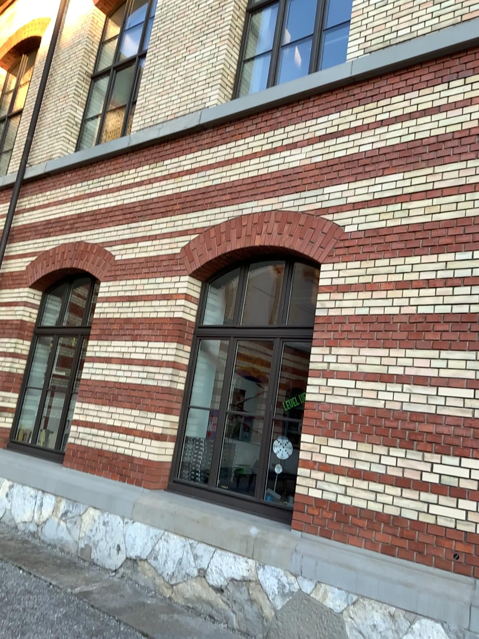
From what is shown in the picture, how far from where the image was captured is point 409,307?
168 inches

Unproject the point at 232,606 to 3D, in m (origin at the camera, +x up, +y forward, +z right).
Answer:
(-2.45, 4.42, -0.06)

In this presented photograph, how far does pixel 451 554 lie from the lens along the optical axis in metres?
3.63

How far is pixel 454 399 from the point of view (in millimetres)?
3873

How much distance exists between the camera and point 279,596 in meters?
4.20

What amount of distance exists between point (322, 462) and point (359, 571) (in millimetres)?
857

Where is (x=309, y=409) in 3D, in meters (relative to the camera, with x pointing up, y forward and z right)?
(-0.84, 4.60, 0.61)

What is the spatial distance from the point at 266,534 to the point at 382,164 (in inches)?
133

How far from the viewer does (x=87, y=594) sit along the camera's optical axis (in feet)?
15.0

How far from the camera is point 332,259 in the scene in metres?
4.84

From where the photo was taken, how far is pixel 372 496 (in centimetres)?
408

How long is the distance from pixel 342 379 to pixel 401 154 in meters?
2.05

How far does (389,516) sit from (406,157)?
2.99m

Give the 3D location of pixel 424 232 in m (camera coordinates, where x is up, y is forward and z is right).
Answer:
(0.66, 4.34, 1.52)

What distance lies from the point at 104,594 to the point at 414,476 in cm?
283

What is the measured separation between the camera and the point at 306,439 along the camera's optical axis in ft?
14.8

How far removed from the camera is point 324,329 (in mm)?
4703
